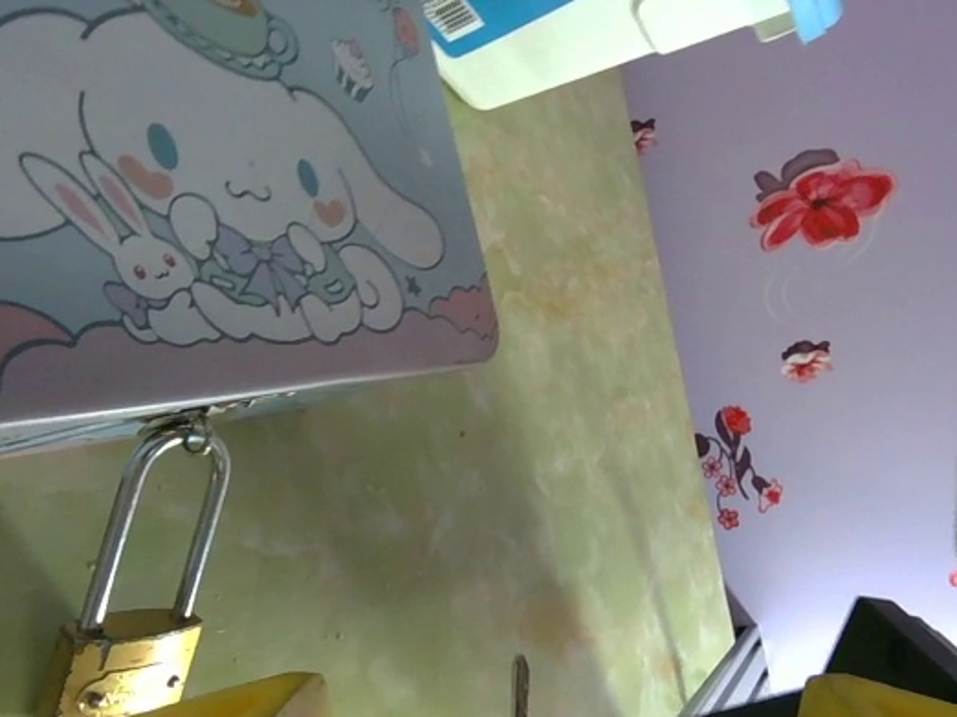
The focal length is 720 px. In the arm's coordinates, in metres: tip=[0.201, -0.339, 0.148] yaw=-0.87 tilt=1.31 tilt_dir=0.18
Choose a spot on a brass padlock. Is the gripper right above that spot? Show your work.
Brass padlock: pixel (121, 664)
Going straight down, the gripper lands at: (46, 708)
Error right in the picture ≈ 0.008 m
Error up in the picture ≈ 0.010 m
Picture right, in the arm's axes = (cos(yaw), sin(yaw)) = (cos(-0.87), sin(-0.87)) = (0.645, -0.764)
Picture up, in the arm's axes = (-sin(yaw), cos(yaw)) = (0.764, 0.645)
Move = error right × picture right + error up × picture up = 0.008 × (0.645, -0.764) + 0.010 × (0.764, 0.645) = (0.013, 0.000) m
Goal = tip + move = (0.201, -0.339) + (0.013, 0.000) = (0.214, -0.339) m
Length of the move = √(0.013² + 0.000²) = 0.013 m
Lined up (within 0.02 m)? 0.013 < 0.02, so yes
